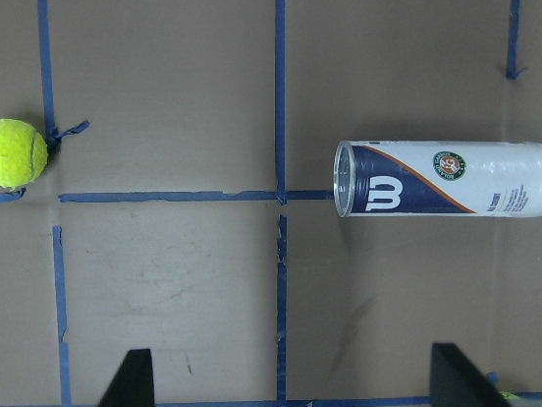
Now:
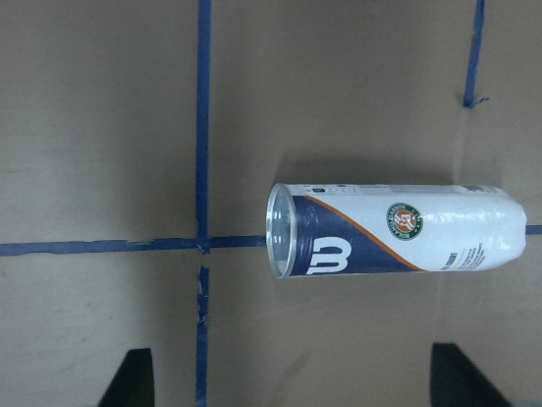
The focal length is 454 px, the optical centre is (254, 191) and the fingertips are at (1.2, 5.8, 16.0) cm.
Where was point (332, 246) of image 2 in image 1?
[385, 184]
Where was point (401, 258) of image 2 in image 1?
[447, 195]
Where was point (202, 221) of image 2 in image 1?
[281, 177]
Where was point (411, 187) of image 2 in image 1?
[458, 142]
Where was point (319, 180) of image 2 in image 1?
[378, 139]
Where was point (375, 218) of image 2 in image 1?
[423, 162]
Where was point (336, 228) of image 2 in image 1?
[388, 170]
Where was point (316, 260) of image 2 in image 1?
[373, 196]
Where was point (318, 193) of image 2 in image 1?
[374, 144]
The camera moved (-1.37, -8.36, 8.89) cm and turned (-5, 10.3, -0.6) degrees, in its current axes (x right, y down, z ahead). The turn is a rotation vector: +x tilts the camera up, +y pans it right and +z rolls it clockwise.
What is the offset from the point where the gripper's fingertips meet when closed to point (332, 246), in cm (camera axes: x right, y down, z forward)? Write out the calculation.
Match in image 1: (385, 184)
Lens distortion: small
With the camera's turn undone = (385, 184) rotated by (5, -10.3, 0.6) degrees = (301, 146)
Disparity in y = 146 - 246 = -100 px
Pixels from centre = 146 - 191 = -45 px
Depth = (focal length * move down - pixels from centre * move ahead) / disparity = (454 * (-8.36) - (-45) * 8.89) / (-100) = (-3795.44 - (-400.05)) / (-100) = -3395.39 / (-100) = 34.0 cm
Right of the camera = (x - centre x) * depth / focal length = (332 - 254) * 34.0 / 454 = 5.8 cm
Down from the camera = (y - centre y) * depth / focal length = (246 - 191) * 34.0 / 454 = 4.1 cm
Offset = (right, down, depth) - fingertips = (5.8, 4.1, 34.0) - (1.2, 5.8, 16.0) = (4.6, -1.7, 18.0) cm
If I closed now, would that point be between the fingertips? no
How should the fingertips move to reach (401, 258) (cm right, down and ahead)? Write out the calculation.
Match in image 1: (447, 195)
Lens distortion: small
With the camera's turn undone = (447, 195) rotated by (5, -10.3, 0.6) degrees = (357, 158)
Disparity in y = 158 - 258 = -100 px
Pixels from centre = 158 - 191 = -33 px
Depth = (focal length * move down - pixels from centre * move ahead) / disparity = (454 * (-8.36) - (-33) * 8.89) / (-100) = (-3795.44 - (-293.37)) / (-100) = -3502.07 / (-100) = 35.0 cm
Right of the camera = (x - centre x) * depth / focal length = (401 - 254) * 35.0 / 454 = 11.3 cm
Down from the camera = (y - centre y) * depth / focal length = (258 - 191) * 35.0 / 454 = 5.2 cm
Offset = (right, down, depth) - fingertips = (11.3, 5.2, 35.0) - (1.2, 5.8, 16.0) = (10.1, -0.6, 19.0) cm
If I closed now, would that point be between the fingertips? no
